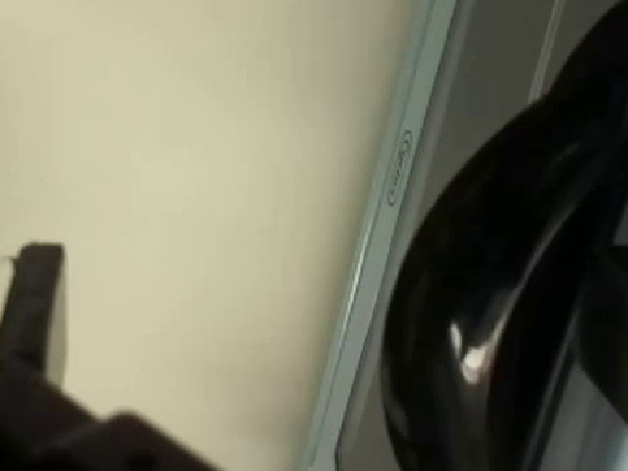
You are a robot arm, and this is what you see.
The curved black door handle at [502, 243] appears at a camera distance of 19.0 centimeters.
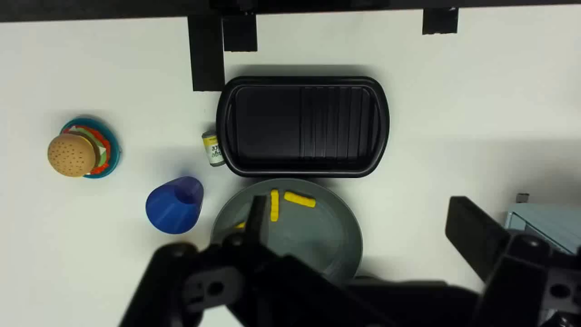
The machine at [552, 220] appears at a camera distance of 47.6 centimeters.
